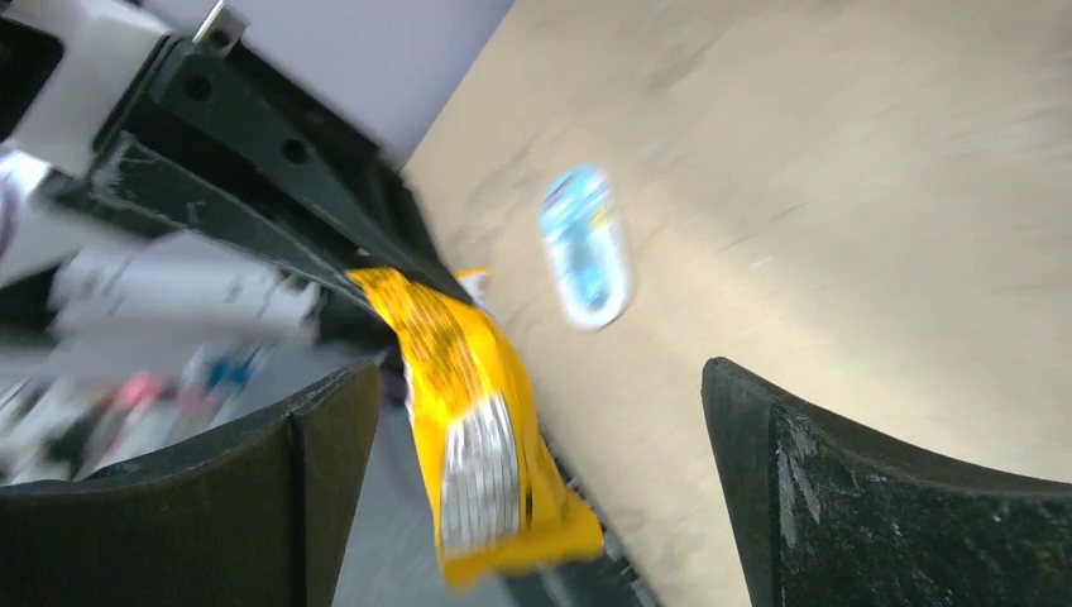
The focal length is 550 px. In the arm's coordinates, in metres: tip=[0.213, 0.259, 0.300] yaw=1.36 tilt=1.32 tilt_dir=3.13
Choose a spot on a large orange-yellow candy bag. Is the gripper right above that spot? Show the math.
Large orange-yellow candy bag: pixel (515, 524)
Spot straight below the gripper: (806, 452)
Error right in the picture ≈ -0.018 m
Error up in the picture ≈ -0.041 m
Picture right, in the arm's axes = (cos(yaw), sin(yaw)) = (cos(1.36), sin(1.36)) = (0.209, 0.978)
Picture up, in the arm's axes = (-sin(yaw), cos(yaw)) = (-0.978, 0.209)
Move = error right × picture right + error up × picture up = -0.018 × (0.209, 0.978) + (-0.041) × (-0.978, 0.209) = (0.036, -0.026) m
Goal = tip + move = (0.213, 0.259) + (0.036, -0.026) = (0.249, 0.233) m
Distance to move = √(0.036² + (-0.026)²) = 0.044 m
Lined up (within 0.02 m)? 0.044 ≥ 0.02, so no
